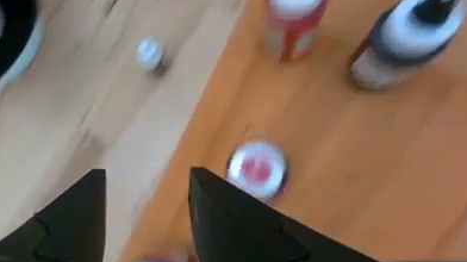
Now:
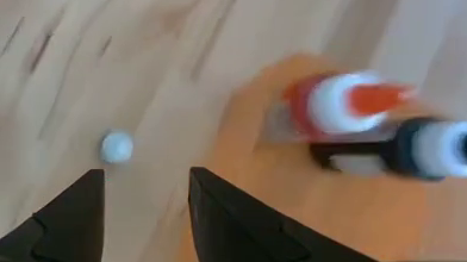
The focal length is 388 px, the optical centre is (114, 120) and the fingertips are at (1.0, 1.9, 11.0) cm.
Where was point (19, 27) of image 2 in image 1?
out of view
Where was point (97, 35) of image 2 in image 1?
out of view
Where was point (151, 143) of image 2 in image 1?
[190, 60]
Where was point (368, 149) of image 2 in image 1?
[363, 46]
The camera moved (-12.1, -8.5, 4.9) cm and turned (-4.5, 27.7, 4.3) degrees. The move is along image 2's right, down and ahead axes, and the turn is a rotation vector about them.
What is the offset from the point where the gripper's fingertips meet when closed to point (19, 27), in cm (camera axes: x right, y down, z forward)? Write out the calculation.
Same point in image 1: out of view, so can't triangulate
Estimated depth ~ 25.0 cm
Right of the camera = (x - centre x) * depth / focal length = (19 - 114) * 25.0 / 388 = -6.1 cm
Down from the camera = (y - centre y) * depth / focal length = (27 - 120) * 25.0 / 388 = -6.0 cm
Offset = (right, down, depth) - fingertips = (-6.1, -6.0, 25.0) - (1.0, 1.9, 11.0) = (-7.1, -7.9, 14.0) cm
Between the fingers? no
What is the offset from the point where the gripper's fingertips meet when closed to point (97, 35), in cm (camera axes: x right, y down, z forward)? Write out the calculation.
Same point in image 1: out of view, so can't triangulate
Estimated depth ~ 25.6 cm
Right of the camera = (x - centre x) * depth / focal length = (97 - 114) * 25.6 / 388 = -1.1 cm
Down from the camera = (y - centre y) * depth / focal length = (35 - 120) * 25.6 / 388 = -5.6 cm
Offset = (right, down, depth) - fingertips = (-1.1, -5.6, 25.6) - (1.0, 1.9, 11.0) = (-2.1, -7.5, 14.6) cm
Between the fingers? no
